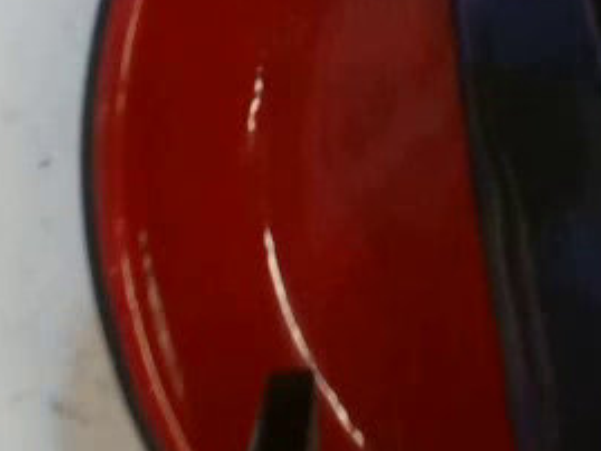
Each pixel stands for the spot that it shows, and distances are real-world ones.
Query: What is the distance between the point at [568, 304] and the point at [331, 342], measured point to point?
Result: 2 inches
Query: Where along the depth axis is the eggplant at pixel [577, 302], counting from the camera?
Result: 9 inches
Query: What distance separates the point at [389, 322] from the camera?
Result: 11 inches
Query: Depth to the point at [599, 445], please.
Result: 9 inches
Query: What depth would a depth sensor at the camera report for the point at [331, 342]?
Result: 11 inches
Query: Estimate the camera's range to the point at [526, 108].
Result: 9 inches
